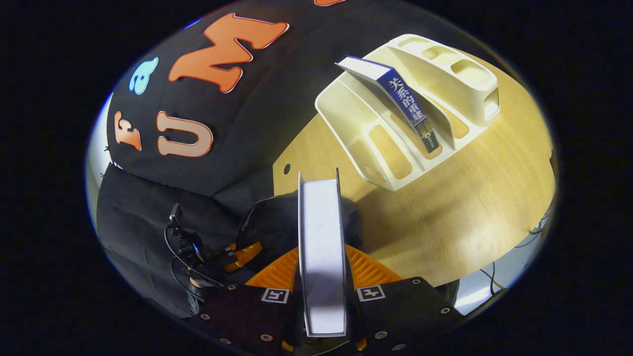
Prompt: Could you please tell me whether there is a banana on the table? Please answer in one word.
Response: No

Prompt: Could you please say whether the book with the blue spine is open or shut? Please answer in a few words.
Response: It is shut

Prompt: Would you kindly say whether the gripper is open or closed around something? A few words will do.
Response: Closed around a book

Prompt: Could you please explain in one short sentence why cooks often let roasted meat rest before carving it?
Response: Resting helps the meat keep its juices when it is cut.

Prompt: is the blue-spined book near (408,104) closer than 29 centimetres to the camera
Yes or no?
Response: Yes

